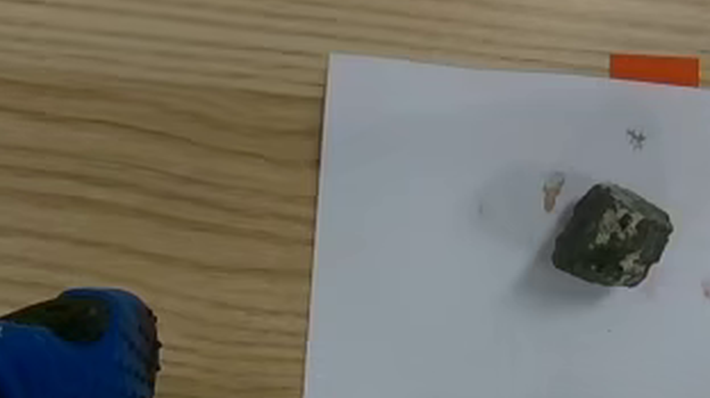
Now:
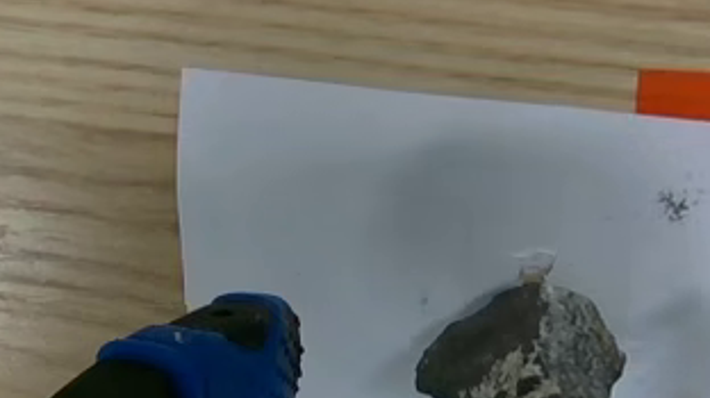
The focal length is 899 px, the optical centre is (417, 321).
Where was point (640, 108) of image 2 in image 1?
[611, 75]
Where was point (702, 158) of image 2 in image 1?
[650, 107]
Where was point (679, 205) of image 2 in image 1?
[639, 137]
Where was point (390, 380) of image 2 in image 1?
[458, 271]
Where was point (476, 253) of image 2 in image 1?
[516, 174]
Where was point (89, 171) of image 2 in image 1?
[258, 123]
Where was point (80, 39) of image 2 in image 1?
[263, 35]
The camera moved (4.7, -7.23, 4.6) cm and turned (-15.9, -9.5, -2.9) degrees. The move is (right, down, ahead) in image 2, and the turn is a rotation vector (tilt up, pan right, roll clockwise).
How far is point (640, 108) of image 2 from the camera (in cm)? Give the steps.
Match in image 1: (611, 75)
Lens distortion: small
Corrected for the turn = (611, 75) rotated by (15.9, 9.5, 2.9) degrees = (835, -232)
Shift in y = -232 - 108 = -340 px
Pixels from centre = -232 - 321 = -553 px
Depth = (focal length * move down - pixels from centre * move ahead) / shift = (899 * (-7.23) - (-553) * 4.6) / (-340) = (-6499.77 - (-2543.8)) / (-340) = -3955.97 / (-340) = 11.6 cm
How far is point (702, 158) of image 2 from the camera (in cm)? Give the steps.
Match in image 1: (650, 107)
Lens distortion: small
Corrected for the turn = (650, 107) rotated by (15.9, 9.5, 2.9) degrees = (878, -190)
Shift in y = -190 - 158 = -348 px
Pixels from centre = -190 - 321 = -511 px
Depth = (focal length * move down - pixels from centre * move ahead) / shift = (899 * (-7.23) - (-511) * 4.6) / (-348) = (-6499.77 - (-2350.6)) / (-348) = -4149.17 / (-348) = 11.9 cm
